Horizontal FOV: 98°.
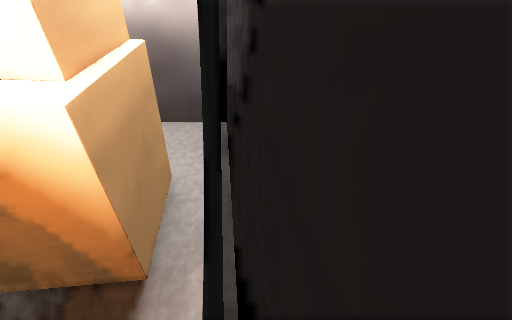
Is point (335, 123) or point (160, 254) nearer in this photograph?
point (335, 123)

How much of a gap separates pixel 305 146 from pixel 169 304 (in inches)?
42.69

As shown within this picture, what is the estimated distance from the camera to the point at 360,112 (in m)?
0.095

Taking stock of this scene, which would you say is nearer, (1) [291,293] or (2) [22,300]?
(1) [291,293]

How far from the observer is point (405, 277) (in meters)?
0.073

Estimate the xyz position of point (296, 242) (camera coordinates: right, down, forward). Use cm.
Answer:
(3.3, 6.6, 18.1)

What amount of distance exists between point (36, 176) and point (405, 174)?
0.832m

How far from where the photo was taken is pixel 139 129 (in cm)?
95.2

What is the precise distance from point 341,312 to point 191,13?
1.965 meters

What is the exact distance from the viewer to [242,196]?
25.70 inches

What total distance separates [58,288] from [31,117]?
863mm

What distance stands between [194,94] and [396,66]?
209.0 cm

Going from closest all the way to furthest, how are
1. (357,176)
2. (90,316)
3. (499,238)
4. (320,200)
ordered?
1. (499,238)
2. (357,176)
3. (320,200)
4. (90,316)

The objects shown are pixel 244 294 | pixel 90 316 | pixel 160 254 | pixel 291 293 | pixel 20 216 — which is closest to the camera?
pixel 291 293

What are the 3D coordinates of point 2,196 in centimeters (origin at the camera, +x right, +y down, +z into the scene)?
(-71.1, 10.2, 63.0)

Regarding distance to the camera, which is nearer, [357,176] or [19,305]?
[357,176]

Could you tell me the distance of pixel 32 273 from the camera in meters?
0.876

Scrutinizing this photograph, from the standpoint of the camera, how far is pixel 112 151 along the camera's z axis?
713 millimetres

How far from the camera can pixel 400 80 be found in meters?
0.074

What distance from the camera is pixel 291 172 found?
191mm

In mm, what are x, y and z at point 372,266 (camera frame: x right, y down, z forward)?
(46, 42, 89)

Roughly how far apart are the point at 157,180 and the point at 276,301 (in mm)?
1103

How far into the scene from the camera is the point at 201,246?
116.9cm
